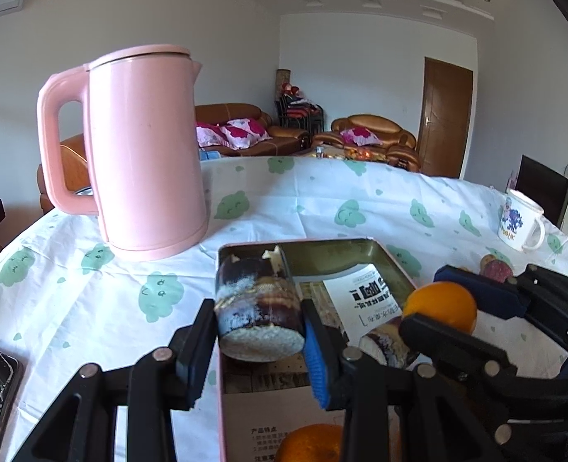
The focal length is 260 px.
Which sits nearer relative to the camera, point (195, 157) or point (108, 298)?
point (108, 298)

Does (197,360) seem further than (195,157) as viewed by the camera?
No

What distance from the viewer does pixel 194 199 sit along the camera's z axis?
0.280 meters

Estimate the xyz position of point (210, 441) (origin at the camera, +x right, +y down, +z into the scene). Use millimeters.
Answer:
(-39, 122, 106)

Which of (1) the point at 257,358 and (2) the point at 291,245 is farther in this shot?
(2) the point at 291,245

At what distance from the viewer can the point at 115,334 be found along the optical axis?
0.160 m

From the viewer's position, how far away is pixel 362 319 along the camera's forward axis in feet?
0.663

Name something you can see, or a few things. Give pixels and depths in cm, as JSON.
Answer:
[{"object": "tall pink plastic kettle", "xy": [145, 153], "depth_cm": 21.3}, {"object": "dark purple sugarcane chunk", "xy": [257, 303], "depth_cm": 9.3}, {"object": "desk", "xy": [70, 311], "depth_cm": 16.7}, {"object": "shallow rectangular metal tin", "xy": [348, 249], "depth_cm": 23.9}]

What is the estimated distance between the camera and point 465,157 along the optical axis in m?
3.318

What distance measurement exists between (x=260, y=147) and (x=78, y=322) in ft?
8.806

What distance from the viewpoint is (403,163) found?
3.006 m

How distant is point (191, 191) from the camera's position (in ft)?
0.895

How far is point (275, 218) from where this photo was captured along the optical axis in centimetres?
35.2

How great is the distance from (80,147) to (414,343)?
1.401 m

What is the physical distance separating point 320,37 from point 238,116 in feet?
7.711

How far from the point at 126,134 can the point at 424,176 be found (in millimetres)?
502

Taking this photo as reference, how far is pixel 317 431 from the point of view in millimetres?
92

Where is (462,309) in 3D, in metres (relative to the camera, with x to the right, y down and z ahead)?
(0.084, 0.034, 0.092)
